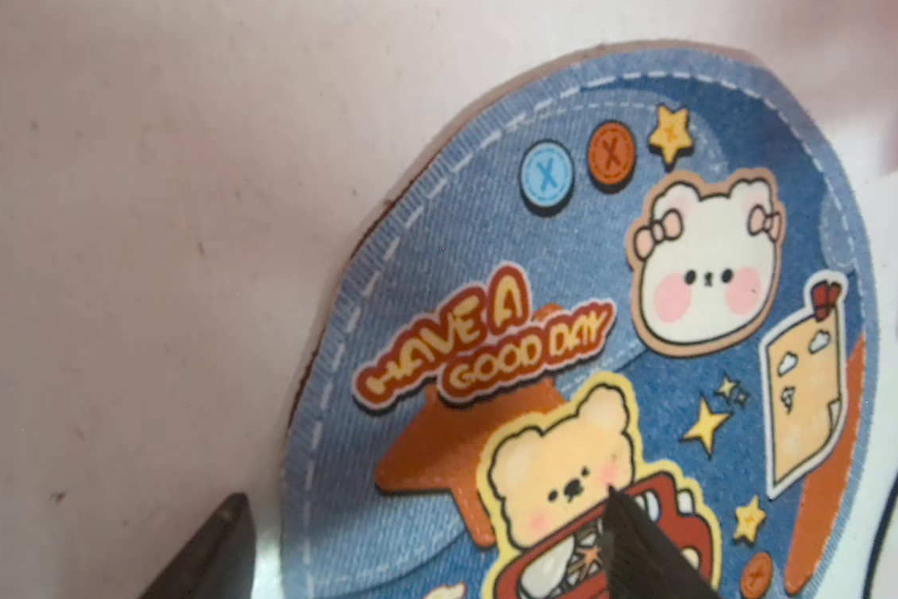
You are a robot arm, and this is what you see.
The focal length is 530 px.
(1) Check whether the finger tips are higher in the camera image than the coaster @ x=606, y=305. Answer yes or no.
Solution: no
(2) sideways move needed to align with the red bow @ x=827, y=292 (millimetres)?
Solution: 117 mm to the right
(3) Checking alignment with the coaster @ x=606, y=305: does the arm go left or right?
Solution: right
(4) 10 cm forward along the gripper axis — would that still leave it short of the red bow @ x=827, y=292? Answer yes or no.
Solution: no
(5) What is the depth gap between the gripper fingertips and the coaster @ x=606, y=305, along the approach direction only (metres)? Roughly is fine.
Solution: about 0.04 m
